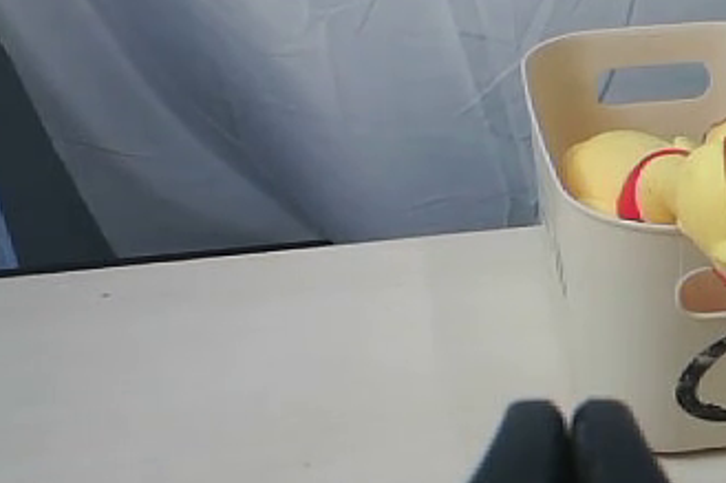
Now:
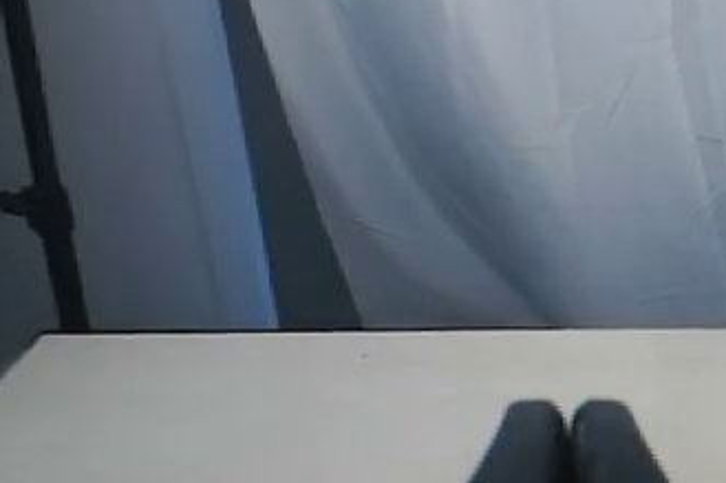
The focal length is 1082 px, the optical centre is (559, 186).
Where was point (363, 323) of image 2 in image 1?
[111, 252]
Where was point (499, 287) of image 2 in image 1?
[263, 202]
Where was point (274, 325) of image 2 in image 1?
[14, 263]
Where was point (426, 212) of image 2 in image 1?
[176, 129]
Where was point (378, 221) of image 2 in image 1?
[121, 142]
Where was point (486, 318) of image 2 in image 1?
[255, 236]
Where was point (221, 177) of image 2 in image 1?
out of view
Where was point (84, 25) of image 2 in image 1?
out of view
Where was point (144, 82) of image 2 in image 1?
out of view
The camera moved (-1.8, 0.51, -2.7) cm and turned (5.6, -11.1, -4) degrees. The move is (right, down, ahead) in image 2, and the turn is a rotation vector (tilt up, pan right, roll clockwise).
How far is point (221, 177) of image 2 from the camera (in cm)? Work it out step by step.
Match in image 1: out of view, so can't triangulate
Estimated depth ≈ 112.4 cm
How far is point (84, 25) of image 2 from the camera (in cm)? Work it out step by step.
Match in image 1: out of view, so can't triangulate
Estimated depth ≈ 105.6 cm
